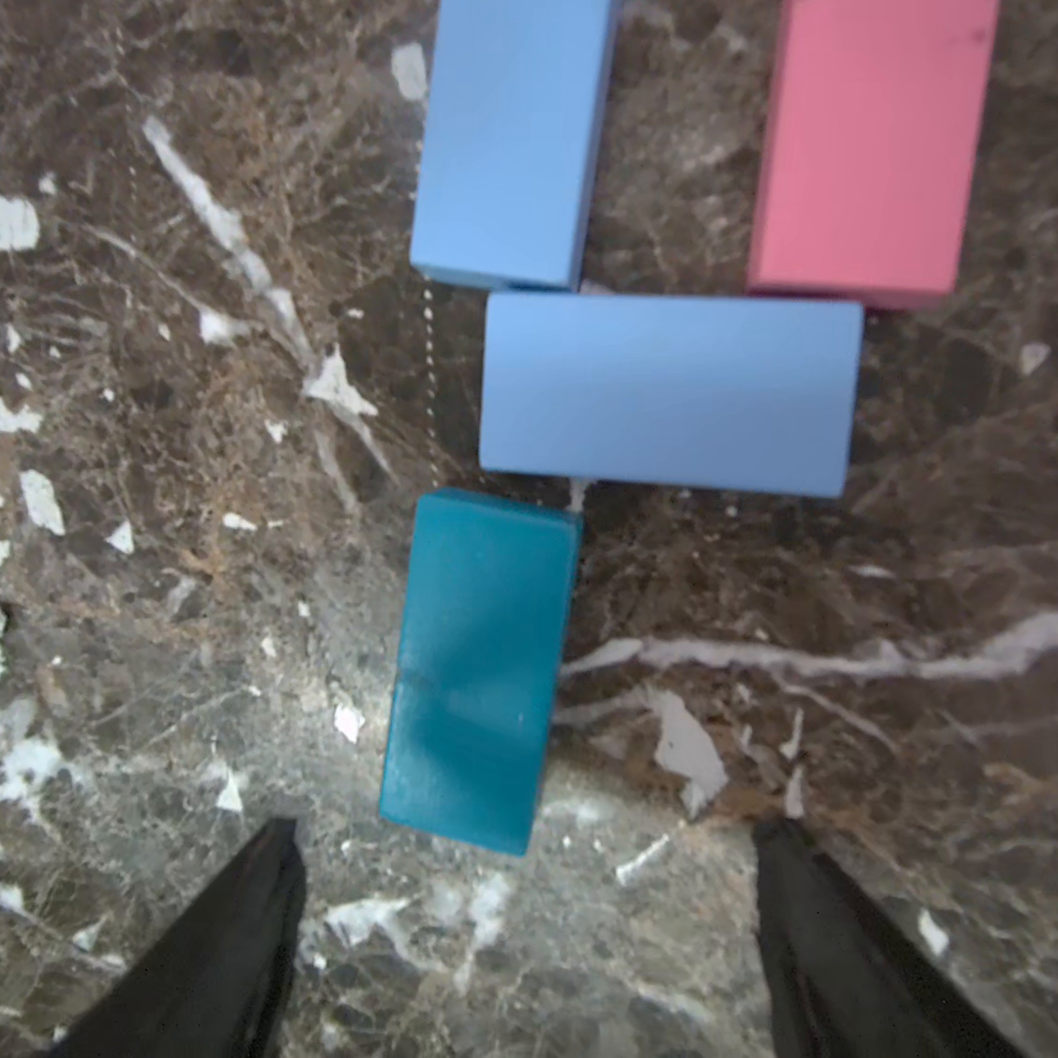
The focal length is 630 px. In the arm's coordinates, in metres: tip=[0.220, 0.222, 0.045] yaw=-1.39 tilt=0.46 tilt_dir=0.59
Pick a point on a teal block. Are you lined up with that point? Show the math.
Teal block: at (491, 571)
Where the gripper would land: (549, 791)
Gap right in the picture ≈ -0.010 m
Gap up in the picture ≈ 0.037 m
Picture right, in the arm's axes = (cos(yaw), sin(yaw)) = (cos(-1.39), sin(-1.39)) = (0.180, -0.984)
Picture up, in the arm's axes = (-sin(yaw), cos(yaw)) = (0.984, 0.180)
Move = gap right · picture right + gap up · picture up = -0.010 · (0.180, -0.984) + 0.037 · (0.984, 0.180) = (0.035, 0.017) m
Goal = tip + move = (0.220, 0.222) + (0.035, 0.017) = (0.255, 0.239) m
Distance to move = √(0.035² + 0.017²) = 0.039 m
Lined up (within 0.02 m)? 0.039 ≥ 0.02, so no
